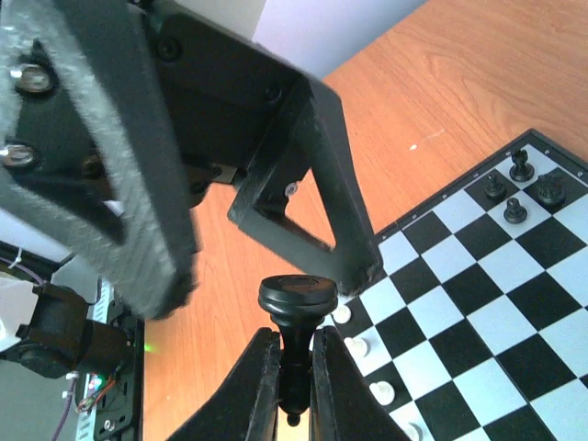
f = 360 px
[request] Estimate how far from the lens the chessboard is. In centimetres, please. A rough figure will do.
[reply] 26
